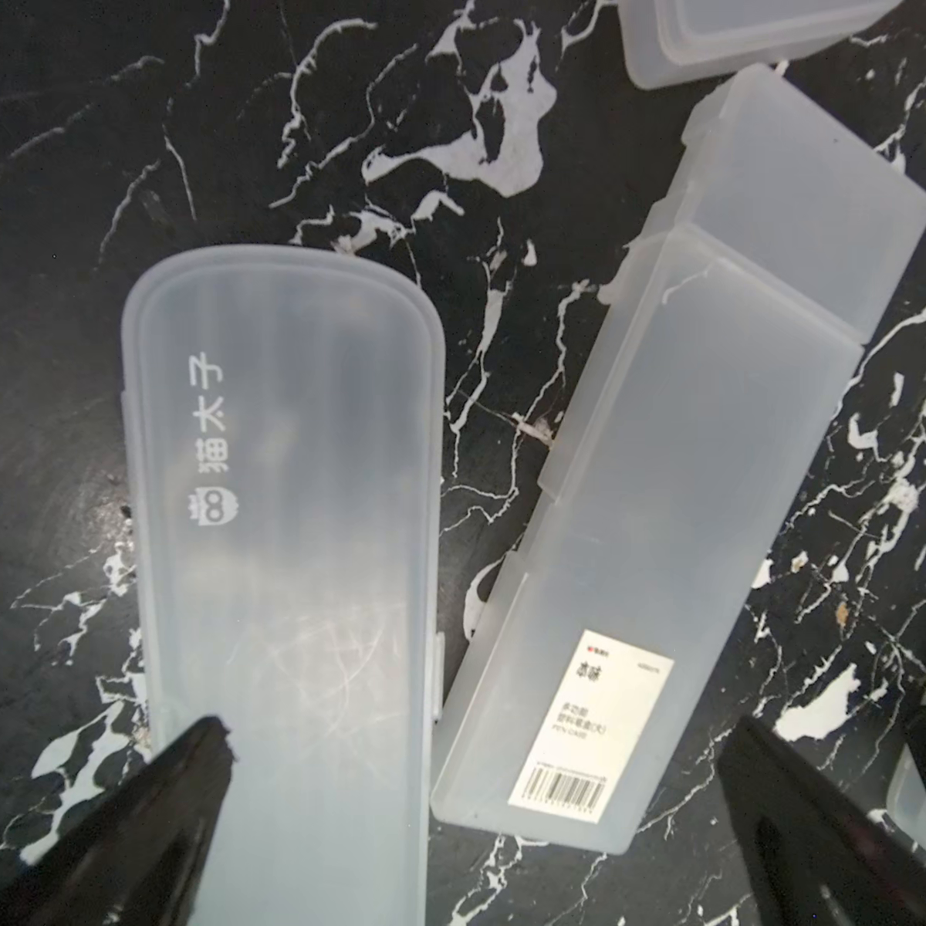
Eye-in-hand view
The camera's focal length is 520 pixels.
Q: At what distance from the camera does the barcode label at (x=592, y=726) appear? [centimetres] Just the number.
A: 15.3
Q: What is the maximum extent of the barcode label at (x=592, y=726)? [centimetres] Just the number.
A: 5.4
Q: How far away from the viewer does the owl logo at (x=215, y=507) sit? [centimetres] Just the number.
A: 12.8
